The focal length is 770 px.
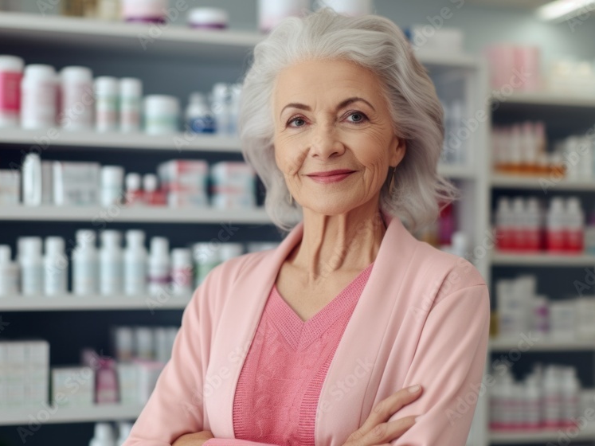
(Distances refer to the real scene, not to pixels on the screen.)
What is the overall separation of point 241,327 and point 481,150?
1853 millimetres

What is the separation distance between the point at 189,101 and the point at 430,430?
2151 millimetres

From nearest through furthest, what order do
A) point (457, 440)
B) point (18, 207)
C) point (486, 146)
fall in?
point (457, 440) → point (18, 207) → point (486, 146)

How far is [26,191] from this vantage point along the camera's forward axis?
242 cm

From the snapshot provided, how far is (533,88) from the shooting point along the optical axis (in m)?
3.15

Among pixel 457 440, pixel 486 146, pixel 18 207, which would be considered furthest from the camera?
pixel 486 146

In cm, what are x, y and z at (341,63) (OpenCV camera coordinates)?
(7, -24, 116)

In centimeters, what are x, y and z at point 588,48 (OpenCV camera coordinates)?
(135, -81, 364)

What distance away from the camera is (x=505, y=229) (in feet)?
10.2

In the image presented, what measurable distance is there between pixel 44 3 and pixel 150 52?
425 millimetres

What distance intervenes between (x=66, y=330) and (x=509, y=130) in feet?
6.19

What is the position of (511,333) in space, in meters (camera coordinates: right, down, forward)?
(0.84, 0.43, 3.06)

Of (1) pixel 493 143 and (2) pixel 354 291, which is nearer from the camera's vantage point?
(2) pixel 354 291

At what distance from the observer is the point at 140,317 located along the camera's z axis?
2882 mm

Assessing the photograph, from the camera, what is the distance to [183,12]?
2963 millimetres

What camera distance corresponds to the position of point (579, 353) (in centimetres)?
359

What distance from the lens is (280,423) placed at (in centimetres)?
113

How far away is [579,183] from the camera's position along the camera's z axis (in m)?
3.12

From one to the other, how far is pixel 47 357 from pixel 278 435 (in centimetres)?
151

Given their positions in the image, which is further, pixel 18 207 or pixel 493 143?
pixel 493 143

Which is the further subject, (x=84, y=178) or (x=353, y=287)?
(x=84, y=178)

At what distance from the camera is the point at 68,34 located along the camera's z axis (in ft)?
8.19

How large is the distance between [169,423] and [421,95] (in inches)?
25.5
